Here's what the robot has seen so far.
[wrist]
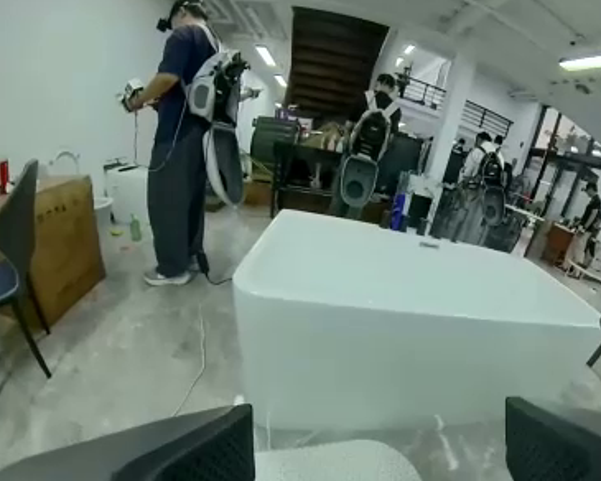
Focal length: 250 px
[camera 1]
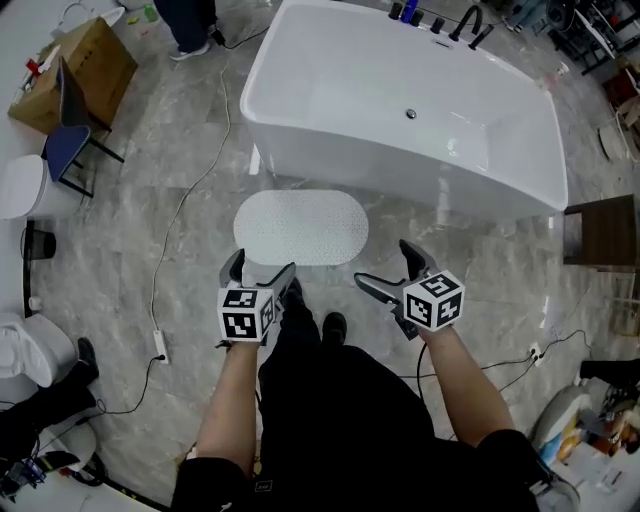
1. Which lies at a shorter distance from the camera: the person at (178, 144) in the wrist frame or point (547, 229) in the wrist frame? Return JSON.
{"estimate": "person at (178, 144) in the wrist frame"}
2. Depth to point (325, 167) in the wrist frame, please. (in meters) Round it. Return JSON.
{"estimate_m": 3.0}
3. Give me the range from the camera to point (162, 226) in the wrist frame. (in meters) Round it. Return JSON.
{"estimate_m": 1.4}
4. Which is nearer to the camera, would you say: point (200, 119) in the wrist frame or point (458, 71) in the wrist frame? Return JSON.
{"estimate": "point (200, 119) in the wrist frame"}
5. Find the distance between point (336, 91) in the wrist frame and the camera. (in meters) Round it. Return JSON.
{"estimate_m": 4.2}
